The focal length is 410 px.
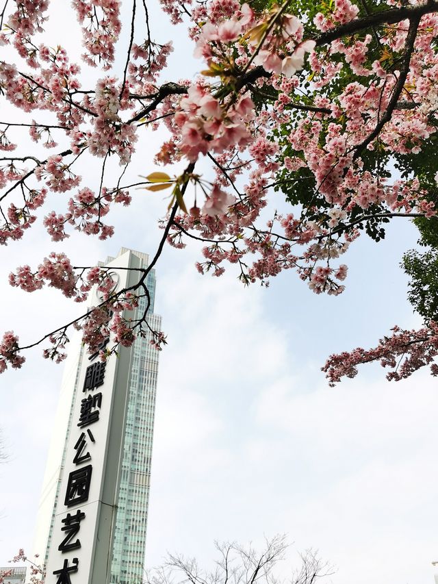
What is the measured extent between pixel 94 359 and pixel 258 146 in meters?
5.21

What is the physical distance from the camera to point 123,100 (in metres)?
3.05

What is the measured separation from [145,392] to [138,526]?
651 inches

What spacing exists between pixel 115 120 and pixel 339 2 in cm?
202

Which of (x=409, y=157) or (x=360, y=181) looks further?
(x=409, y=157)

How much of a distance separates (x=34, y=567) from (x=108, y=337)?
15.2m

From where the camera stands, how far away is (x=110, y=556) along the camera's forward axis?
5988mm

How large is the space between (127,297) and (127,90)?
5.59 ft

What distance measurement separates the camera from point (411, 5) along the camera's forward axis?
8.12ft

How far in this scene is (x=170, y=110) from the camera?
14.3 feet

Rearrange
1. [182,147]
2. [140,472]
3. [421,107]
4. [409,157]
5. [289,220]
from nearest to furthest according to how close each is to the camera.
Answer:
[182,147], [421,107], [289,220], [409,157], [140,472]

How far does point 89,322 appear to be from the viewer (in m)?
3.79

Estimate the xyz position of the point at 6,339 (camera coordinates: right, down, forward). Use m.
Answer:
(-1.92, 0.43, 3.70)

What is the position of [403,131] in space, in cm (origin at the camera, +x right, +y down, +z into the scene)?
(177, -154, 394)

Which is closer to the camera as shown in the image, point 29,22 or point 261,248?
point 29,22

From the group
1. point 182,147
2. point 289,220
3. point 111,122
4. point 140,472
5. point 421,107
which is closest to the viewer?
point 182,147

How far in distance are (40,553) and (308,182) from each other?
23.6 m

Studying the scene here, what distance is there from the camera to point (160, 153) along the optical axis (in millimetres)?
1138

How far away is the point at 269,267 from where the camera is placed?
5074 mm

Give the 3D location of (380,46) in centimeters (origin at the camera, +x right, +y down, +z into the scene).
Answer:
(116, -177, 295)

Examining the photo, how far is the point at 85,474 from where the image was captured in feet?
21.5

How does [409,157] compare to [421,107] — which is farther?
[409,157]

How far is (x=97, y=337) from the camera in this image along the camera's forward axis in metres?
3.75
